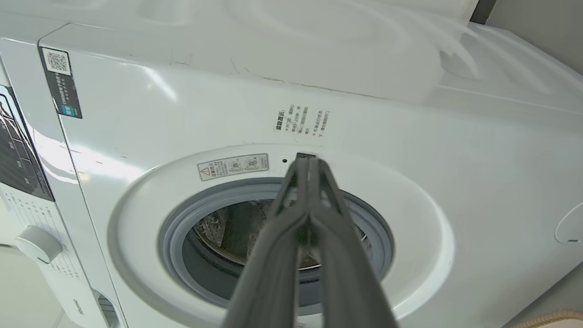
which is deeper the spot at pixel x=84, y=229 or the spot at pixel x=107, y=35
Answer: the spot at pixel x=84, y=229
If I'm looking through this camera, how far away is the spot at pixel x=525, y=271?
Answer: 18.1in
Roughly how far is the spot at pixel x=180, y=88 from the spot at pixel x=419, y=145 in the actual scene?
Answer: 9.2in
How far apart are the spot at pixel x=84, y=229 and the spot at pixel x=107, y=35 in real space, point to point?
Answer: 10.1in
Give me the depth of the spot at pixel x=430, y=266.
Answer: 18.9in
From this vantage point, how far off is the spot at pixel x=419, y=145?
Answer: 12.2in
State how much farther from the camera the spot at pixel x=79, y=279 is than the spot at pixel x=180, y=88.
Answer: 8.6in
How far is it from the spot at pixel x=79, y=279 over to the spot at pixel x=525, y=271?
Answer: 26.9in
